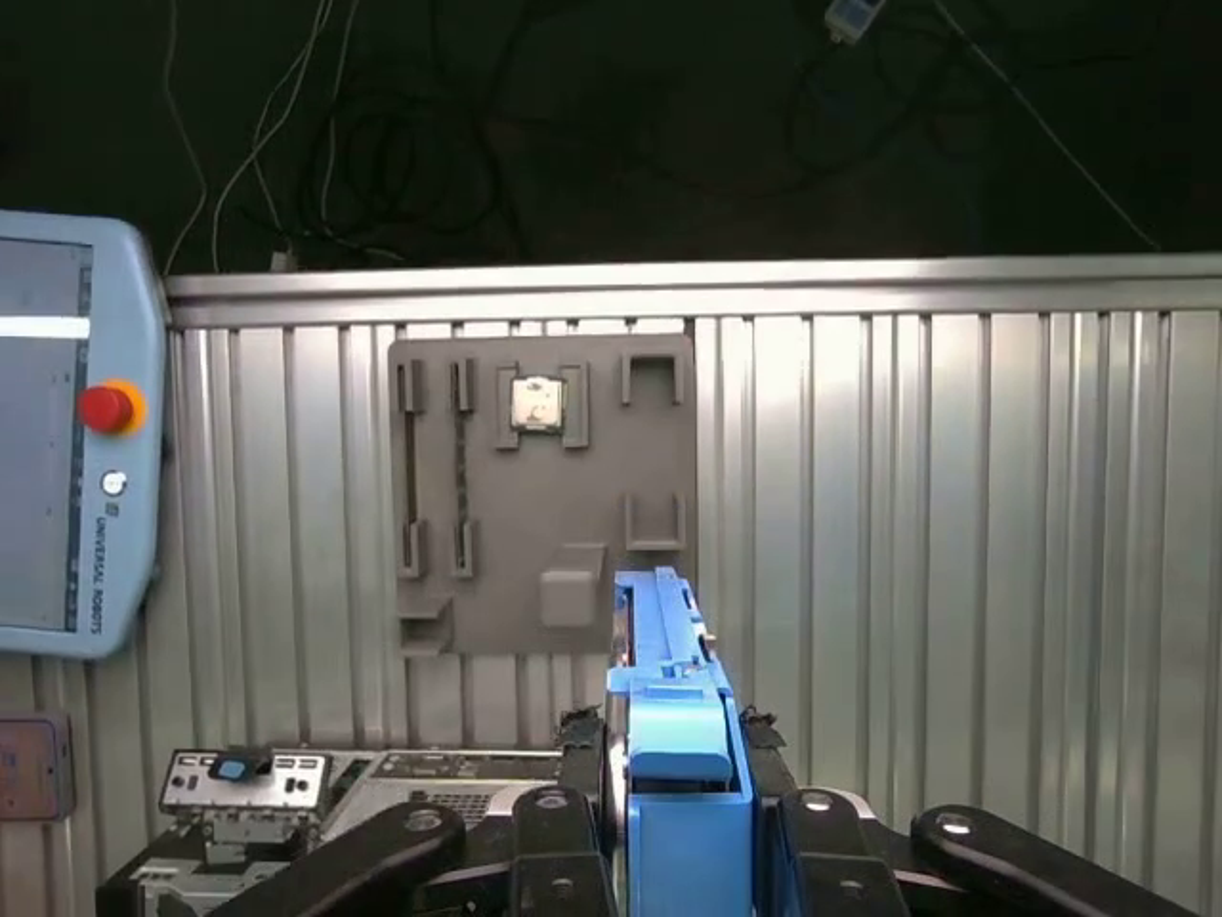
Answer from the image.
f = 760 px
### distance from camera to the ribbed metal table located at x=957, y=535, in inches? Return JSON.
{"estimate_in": 20.2}

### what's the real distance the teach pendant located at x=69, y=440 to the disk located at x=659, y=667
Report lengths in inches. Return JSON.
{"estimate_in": 19.9}

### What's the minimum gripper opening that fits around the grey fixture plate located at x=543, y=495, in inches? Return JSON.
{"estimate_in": 8.1}

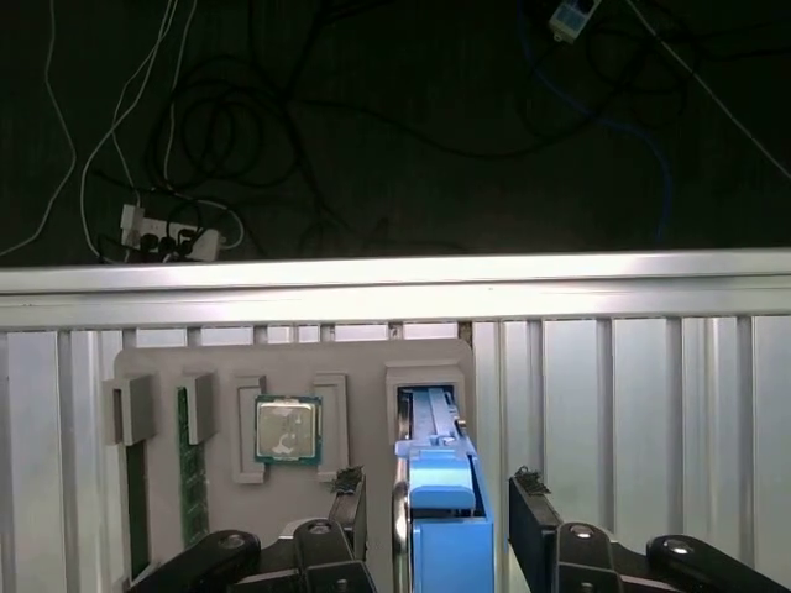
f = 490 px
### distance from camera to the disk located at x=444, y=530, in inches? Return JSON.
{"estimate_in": 4.9}

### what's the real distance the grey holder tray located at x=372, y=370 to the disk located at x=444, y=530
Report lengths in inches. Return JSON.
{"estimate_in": 6.1}

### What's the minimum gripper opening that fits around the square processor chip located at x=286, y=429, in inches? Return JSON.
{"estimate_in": 1.4}

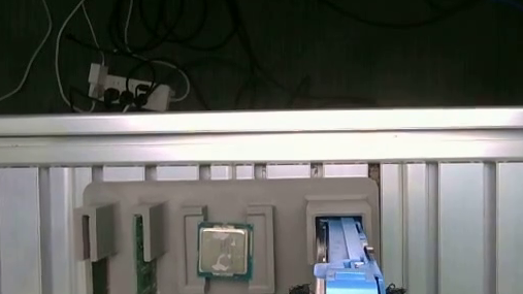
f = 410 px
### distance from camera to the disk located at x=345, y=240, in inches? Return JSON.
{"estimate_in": 7.7}

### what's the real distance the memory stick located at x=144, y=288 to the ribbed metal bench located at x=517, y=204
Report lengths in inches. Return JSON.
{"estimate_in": 10.1}

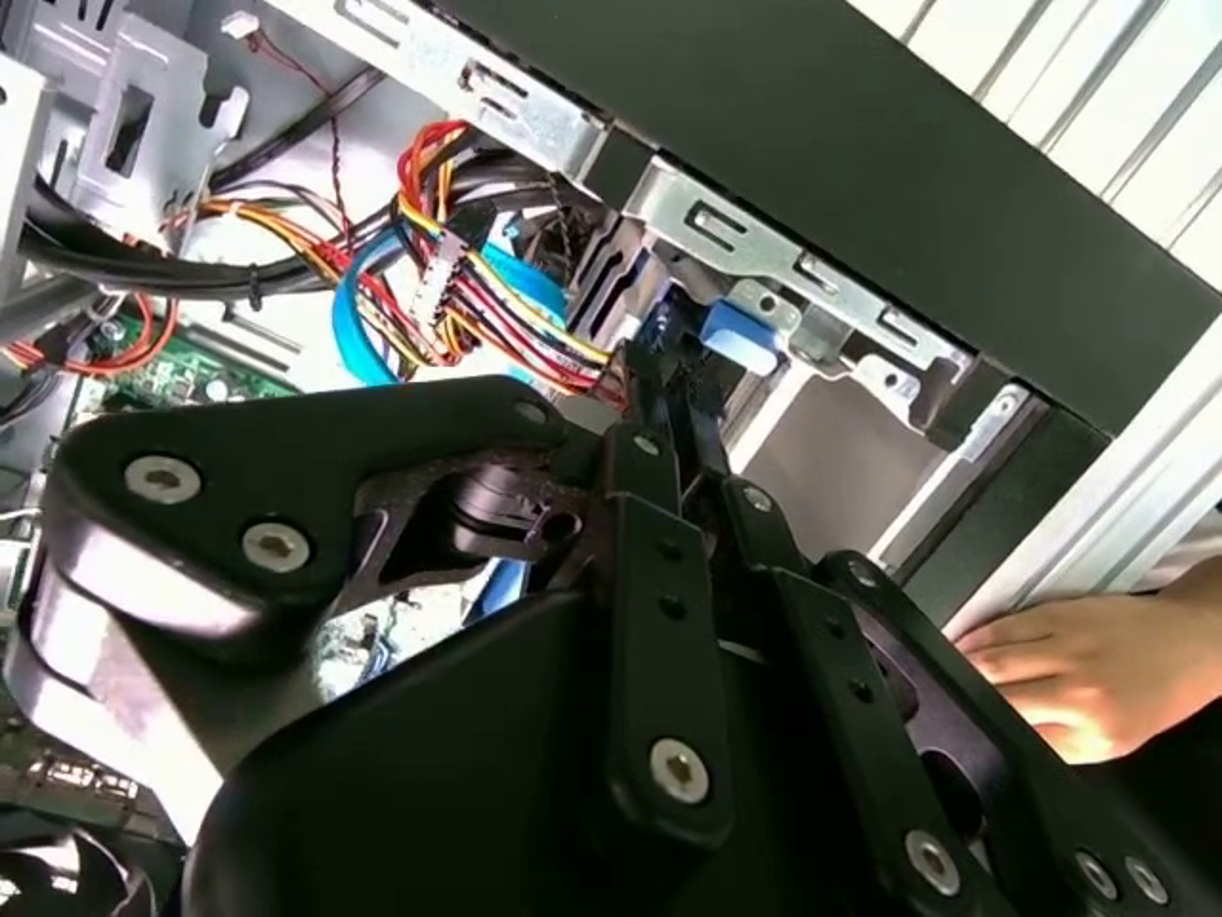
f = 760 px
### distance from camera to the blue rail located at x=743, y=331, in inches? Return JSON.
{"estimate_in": 6.3}

